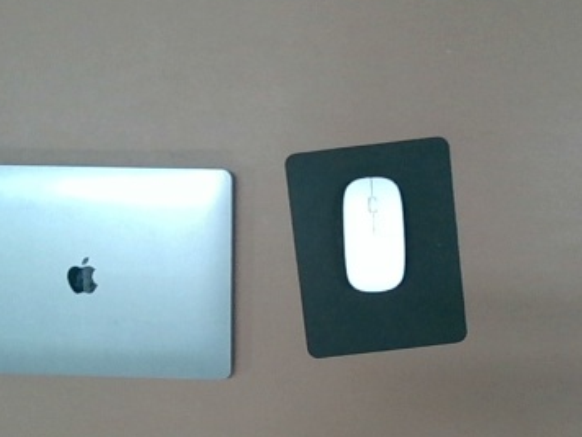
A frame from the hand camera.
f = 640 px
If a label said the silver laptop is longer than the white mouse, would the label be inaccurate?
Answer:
no
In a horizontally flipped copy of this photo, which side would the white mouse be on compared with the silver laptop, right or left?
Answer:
left
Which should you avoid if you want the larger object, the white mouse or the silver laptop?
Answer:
the white mouse
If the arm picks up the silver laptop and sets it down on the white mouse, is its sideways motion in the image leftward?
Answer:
no
